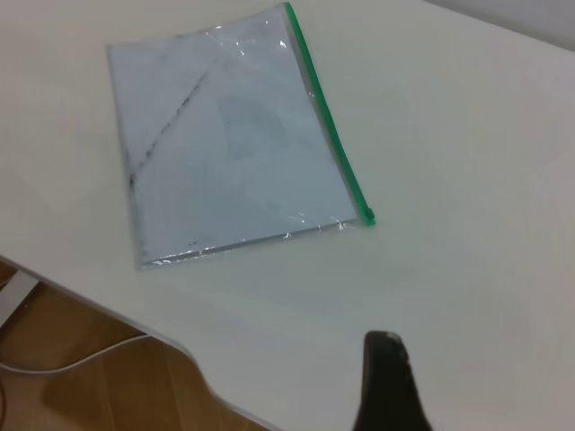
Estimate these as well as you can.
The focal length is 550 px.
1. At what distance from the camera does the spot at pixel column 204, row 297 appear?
about 20 in
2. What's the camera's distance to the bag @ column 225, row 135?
about 24 in
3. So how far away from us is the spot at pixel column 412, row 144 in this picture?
about 24 in
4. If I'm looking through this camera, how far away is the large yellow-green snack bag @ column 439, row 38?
This photo doesn't show any large yellow-green snack bag.
